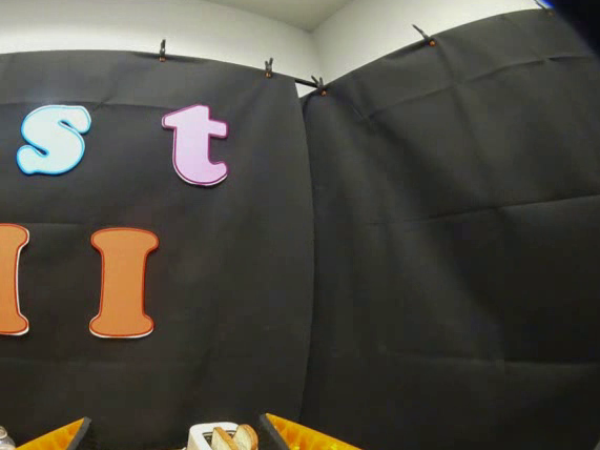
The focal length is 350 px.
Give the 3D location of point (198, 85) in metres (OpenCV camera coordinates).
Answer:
(-0.265, -0.487, 0.921)

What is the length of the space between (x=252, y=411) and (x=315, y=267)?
512 millimetres

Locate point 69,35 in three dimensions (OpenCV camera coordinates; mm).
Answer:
(-661, -786, 785)

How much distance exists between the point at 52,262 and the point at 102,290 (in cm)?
14.5

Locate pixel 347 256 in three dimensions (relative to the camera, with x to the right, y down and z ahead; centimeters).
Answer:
(13.4, 9.2, 93.7)

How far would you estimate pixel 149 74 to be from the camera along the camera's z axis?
0.840 meters

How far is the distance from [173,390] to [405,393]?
59.0 cm

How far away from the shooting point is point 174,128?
2.787ft

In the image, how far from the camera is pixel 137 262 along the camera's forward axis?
72.9cm

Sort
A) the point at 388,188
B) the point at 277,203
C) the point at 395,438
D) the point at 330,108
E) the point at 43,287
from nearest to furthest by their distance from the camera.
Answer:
the point at 43,287 < the point at 395,438 < the point at 388,188 < the point at 277,203 < the point at 330,108

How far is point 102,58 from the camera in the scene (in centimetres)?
76.6

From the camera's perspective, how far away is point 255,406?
84.2 cm

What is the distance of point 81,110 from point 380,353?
1.039m

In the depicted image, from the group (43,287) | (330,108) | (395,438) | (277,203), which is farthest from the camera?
(330,108)

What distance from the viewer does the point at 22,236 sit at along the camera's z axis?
0.573 meters

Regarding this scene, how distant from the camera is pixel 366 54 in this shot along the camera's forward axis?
1.594 meters

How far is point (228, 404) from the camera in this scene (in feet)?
2.616

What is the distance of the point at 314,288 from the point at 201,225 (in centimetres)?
39.5

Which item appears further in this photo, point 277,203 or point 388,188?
point 277,203

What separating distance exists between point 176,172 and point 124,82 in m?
0.351

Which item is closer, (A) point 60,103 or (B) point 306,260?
(A) point 60,103

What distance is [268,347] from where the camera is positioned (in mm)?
890
